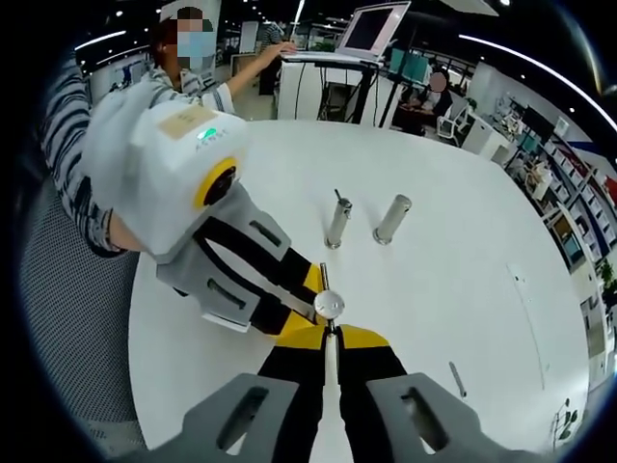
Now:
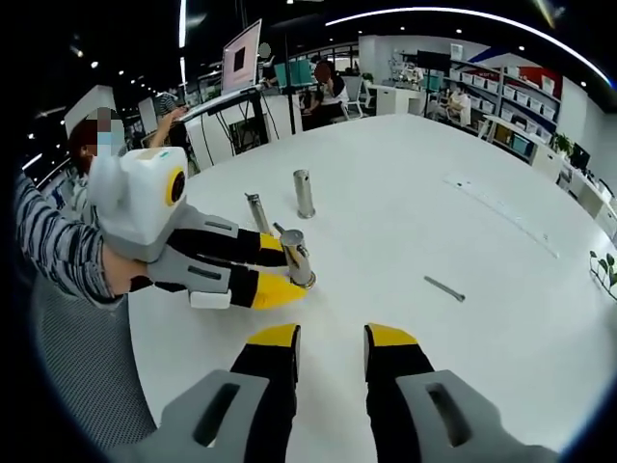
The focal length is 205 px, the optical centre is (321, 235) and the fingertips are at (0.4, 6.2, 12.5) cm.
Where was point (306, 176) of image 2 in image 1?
[408, 207]
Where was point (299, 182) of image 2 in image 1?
[397, 208]
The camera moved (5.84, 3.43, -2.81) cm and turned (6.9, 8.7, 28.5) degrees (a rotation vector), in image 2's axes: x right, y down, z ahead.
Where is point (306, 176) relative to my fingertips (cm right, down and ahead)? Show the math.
In image 1: (408, 207)
Lens distortion: too large to triangulate
Depth by eye: about 23.6 cm
Right of the camera: about -1.8 cm
Down from the camera: about -7.1 cm
From the fingertips = (right, down, depth) - fingertips = (-1.8, -7.1, 23.6) - (0.4, 6.2, 12.5) = (-2.2, -13.3, 11.1) cm
Is that point where the fingertips would close? no
